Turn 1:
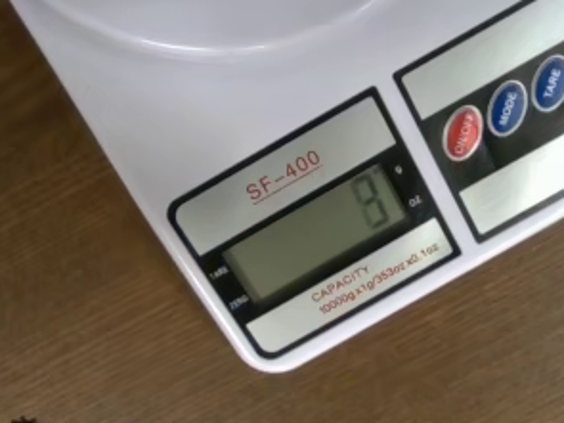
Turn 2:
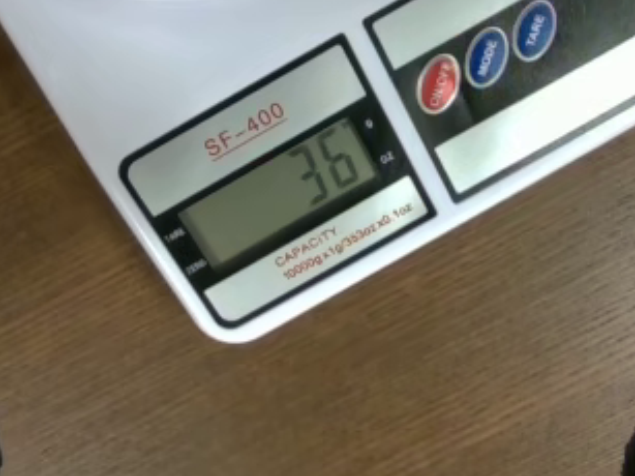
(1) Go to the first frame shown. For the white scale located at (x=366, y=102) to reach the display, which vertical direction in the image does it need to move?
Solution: down
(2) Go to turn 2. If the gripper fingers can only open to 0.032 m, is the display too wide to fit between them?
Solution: Nope
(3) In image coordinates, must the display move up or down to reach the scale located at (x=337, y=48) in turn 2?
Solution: up
